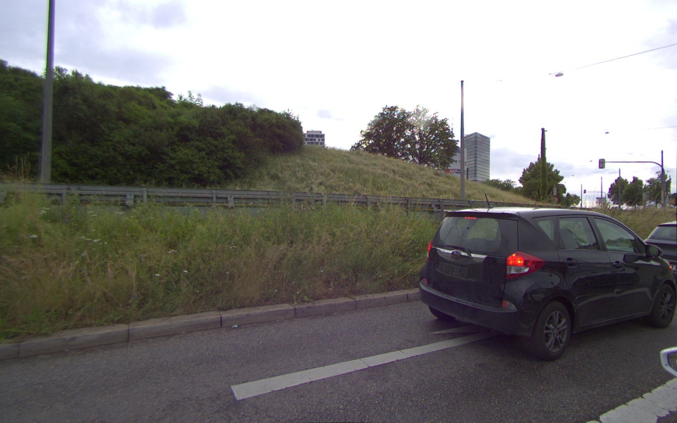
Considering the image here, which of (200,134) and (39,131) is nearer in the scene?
(39,131)

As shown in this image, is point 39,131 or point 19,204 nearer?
point 19,204

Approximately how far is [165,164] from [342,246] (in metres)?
17.8

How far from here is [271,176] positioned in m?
26.7

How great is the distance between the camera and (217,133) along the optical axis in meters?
24.1

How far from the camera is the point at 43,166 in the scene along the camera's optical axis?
54.3 feet

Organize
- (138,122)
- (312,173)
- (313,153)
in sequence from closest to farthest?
(138,122) < (312,173) < (313,153)

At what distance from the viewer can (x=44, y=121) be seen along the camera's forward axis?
1664cm

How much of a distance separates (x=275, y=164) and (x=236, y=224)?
75.4 feet

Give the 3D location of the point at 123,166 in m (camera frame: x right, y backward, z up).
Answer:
(-12.18, -19.40, 2.54)

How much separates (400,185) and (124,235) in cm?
2564

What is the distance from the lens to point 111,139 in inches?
773

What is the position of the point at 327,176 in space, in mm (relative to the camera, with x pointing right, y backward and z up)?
(-1177, -29400, 3049)

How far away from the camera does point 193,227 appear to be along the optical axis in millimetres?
5799

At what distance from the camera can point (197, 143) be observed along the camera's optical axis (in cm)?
2266

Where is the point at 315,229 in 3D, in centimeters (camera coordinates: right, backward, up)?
(-51, -679, -30)

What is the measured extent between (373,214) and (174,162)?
655 inches

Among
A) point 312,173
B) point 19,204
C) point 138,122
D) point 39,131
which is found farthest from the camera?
point 312,173

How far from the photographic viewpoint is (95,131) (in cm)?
1958

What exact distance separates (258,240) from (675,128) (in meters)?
17.6

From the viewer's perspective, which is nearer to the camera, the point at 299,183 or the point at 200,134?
the point at 200,134

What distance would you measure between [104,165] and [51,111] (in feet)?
11.4

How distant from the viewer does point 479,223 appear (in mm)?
3911
